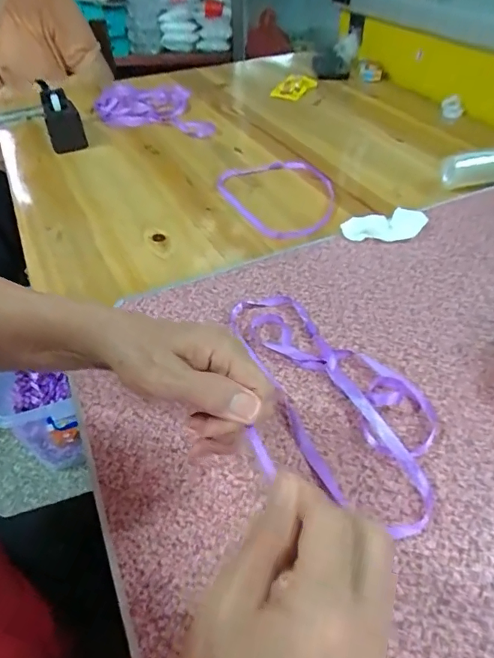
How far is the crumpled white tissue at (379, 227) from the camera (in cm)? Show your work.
Edge pixels: (342, 235), (428, 218)
True size ≈ 10.6 cm
Apparent size = √((428 − 342)² + (235 − 218)²) = 88 px
Focal length ≈ 460 px
Depth = focal length × true size / apparent size = 460 × 10.6 / 88 = 55.4 cm
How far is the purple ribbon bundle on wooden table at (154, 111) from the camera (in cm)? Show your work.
Edge pixels: (93, 109), (215, 125)
True size ≈ 26.4 cm
Apparent size = √((215 − 93)² + (125 − 109)²) = 123 px
Depth = focal length × true size / apparent size = 460 × 26.4 / 123 = 98.7 cm
